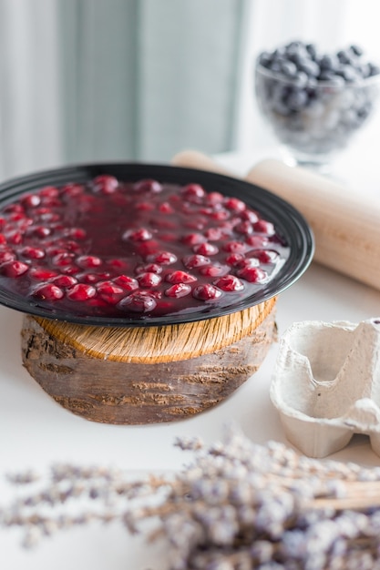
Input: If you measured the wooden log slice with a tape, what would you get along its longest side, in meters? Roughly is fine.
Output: approximately 0.17 m
